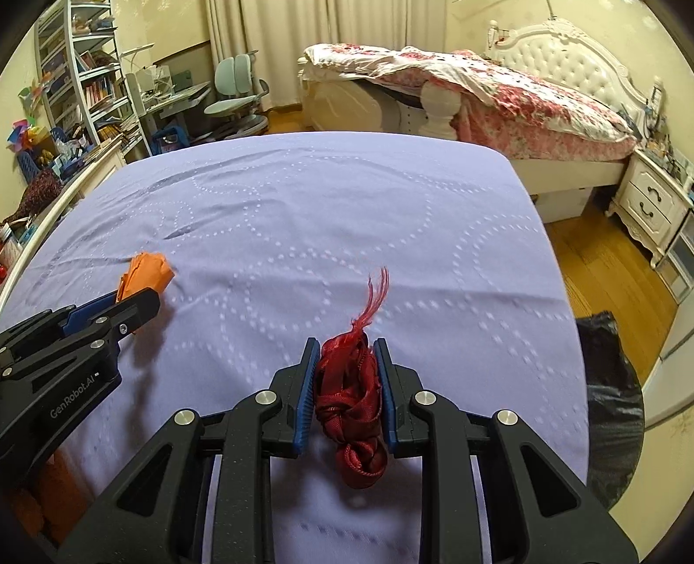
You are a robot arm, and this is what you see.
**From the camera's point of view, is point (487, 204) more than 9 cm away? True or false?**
True

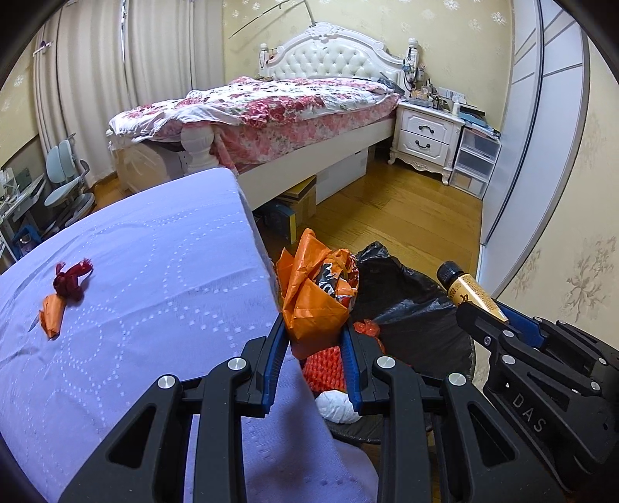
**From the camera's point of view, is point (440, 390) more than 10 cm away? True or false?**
False

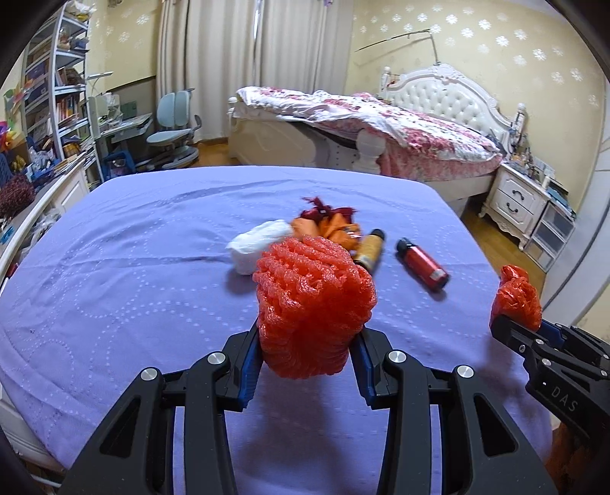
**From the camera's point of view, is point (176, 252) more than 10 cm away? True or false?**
True

